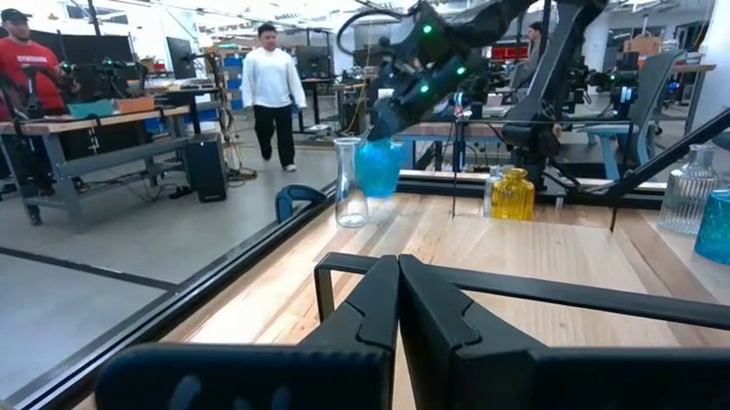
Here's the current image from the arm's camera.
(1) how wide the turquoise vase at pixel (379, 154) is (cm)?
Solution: Best guess: 7.6 cm.
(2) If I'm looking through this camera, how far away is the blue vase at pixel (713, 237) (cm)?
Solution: It's roughly 47.3 cm from the lens.
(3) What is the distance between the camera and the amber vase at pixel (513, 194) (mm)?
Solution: About 556 mm.
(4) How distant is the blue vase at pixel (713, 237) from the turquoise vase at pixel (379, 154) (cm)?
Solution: ~46.6 cm
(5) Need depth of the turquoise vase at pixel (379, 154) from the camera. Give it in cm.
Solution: 60.5 cm, roughly.
